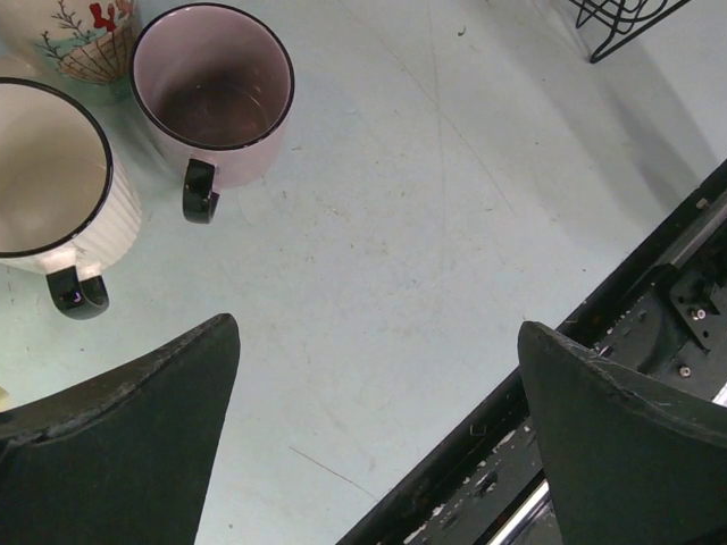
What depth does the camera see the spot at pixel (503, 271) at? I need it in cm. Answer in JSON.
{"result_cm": 40.2}
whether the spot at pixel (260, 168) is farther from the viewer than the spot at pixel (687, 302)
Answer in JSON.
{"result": false}
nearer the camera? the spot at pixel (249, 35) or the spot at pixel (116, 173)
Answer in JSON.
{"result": "spot at pixel (116, 173)"}
